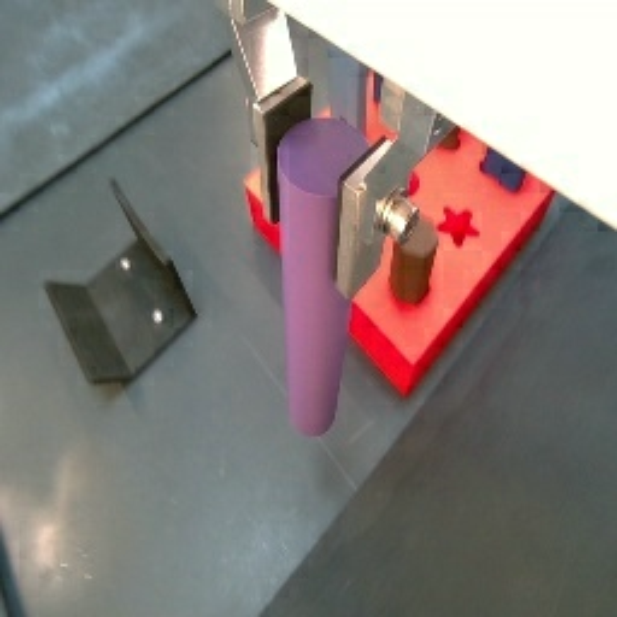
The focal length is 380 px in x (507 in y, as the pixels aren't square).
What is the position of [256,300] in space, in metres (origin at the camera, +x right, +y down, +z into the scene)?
(-0.047, -0.007, 0.399)

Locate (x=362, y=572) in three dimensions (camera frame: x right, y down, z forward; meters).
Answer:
(0.040, 0.128, 0.241)

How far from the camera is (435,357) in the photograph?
0.341 meters

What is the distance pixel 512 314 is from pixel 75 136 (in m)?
0.568

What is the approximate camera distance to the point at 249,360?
0.370 m

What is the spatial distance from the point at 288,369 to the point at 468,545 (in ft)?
0.413

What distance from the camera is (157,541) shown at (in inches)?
12.16

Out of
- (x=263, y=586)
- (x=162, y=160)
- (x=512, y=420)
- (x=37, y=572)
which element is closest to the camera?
(x=512, y=420)

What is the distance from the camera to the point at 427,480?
261mm

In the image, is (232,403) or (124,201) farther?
(124,201)

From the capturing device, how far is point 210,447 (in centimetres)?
33.8

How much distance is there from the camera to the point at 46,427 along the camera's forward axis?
1.185 feet

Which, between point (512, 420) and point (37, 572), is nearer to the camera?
point (512, 420)

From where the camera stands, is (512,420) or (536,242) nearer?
(512,420)

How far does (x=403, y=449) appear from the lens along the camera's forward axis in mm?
300

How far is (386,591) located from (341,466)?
10.4 cm

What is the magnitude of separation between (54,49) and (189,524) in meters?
0.506

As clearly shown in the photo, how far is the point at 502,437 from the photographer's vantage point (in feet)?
0.805

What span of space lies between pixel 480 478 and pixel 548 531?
1.94 inches

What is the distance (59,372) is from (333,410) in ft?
1.032

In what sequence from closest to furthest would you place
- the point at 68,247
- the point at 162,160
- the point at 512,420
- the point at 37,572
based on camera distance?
1. the point at 512,420
2. the point at 37,572
3. the point at 68,247
4. the point at 162,160

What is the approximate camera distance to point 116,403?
1.197 ft

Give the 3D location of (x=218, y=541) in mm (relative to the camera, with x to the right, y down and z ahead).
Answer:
(-68, 142, 305)
